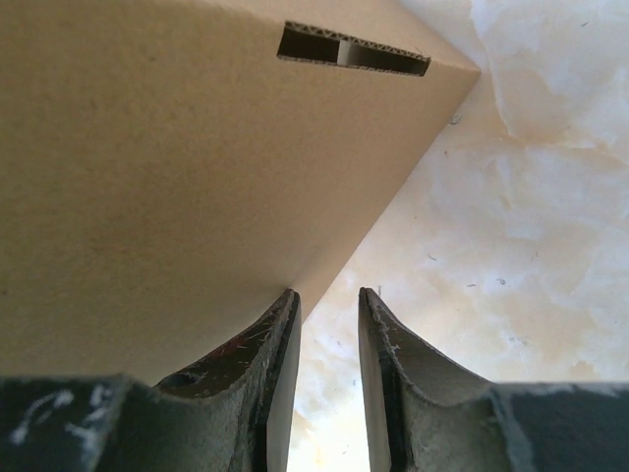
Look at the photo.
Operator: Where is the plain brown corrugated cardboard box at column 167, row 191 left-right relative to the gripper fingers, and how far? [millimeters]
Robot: left 28
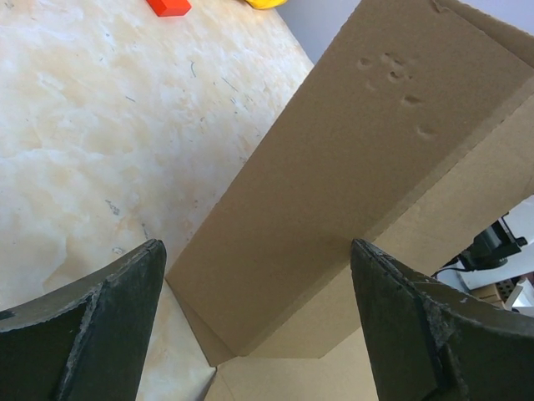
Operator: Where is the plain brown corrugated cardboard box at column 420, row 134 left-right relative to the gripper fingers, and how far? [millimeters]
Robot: right 59
